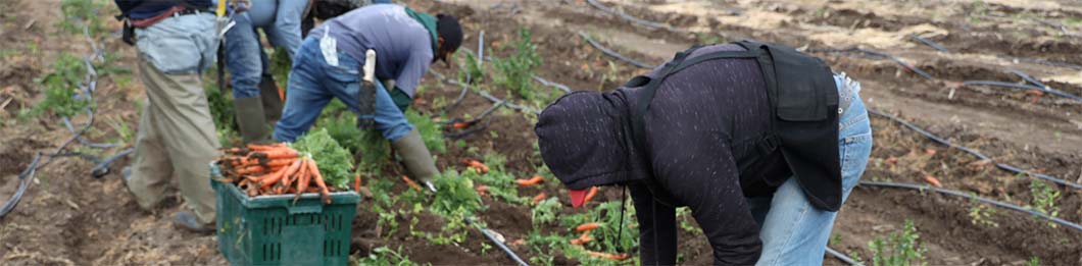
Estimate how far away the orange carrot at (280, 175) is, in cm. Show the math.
Opposite edges: (259, 185), (301, 163)
True size ≈ 20.6 cm
Size in pixels = √((301 − 259)² + (185 − 163)²) = 47 px
Focal length ≈ 1130 px
Distance from the camera = focal length × true size ÷ size in pixels = 1130 × 20.6 ÷ 47 = 495.3 cm
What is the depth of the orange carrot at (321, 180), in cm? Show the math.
Opposite edges: (309, 157), (330, 203)
True size ≈ 22.0 cm
Size in pixels = √((330 − 309)² + (203 − 157)²) = 51 px
Distance from the camera = focal length × true size ÷ size in pixels = 1130 × 22.0 ÷ 51 = 487.5 cm
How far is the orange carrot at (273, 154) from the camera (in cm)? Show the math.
Opposite edges: (247, 155), (299, 153)
True size ≈ 23.8 cm
Size in pixels = √((299 − 247)² + (155 − 153)²) = 52 px
Distance from the camera = focal length × true size ÷ size in pixels = 1130 × 23.8 ÷ 52 = 517.2 cm
